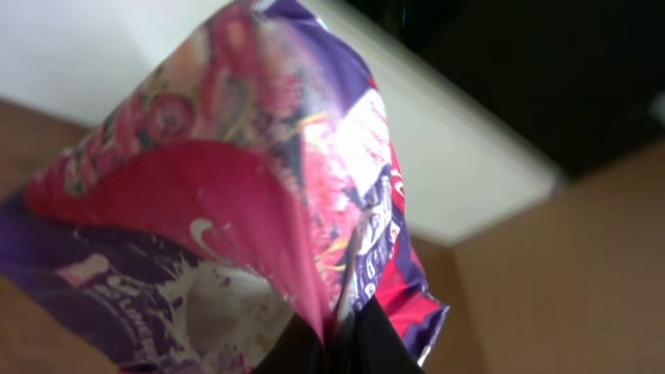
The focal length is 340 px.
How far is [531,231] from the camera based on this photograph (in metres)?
1.00

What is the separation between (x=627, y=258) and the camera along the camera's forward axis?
81.4 centimetres

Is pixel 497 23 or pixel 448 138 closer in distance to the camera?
pixel 497 23

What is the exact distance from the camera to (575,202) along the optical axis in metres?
0.93

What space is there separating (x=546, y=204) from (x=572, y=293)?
0.26m

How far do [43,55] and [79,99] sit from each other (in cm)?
7.2

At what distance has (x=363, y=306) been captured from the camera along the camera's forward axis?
0.257 ft

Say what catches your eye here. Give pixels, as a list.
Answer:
- pink-and-purple packet (261, 209)

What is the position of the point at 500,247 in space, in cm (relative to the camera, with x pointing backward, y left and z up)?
(-105.8, -52.1, -18.8)

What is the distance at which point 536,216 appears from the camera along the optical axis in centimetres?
100.2

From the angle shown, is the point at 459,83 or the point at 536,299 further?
the point at 536,299

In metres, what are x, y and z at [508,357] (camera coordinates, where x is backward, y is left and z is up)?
(-0.930, -0.483, -0.473)

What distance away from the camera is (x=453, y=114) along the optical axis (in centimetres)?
64.9

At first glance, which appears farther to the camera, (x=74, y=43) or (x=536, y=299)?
(x=536, y=299)

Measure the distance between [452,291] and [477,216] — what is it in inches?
9.67

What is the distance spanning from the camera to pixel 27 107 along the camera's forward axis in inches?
19.07

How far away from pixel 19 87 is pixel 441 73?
67.3 cm

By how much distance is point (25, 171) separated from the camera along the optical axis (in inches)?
18.15
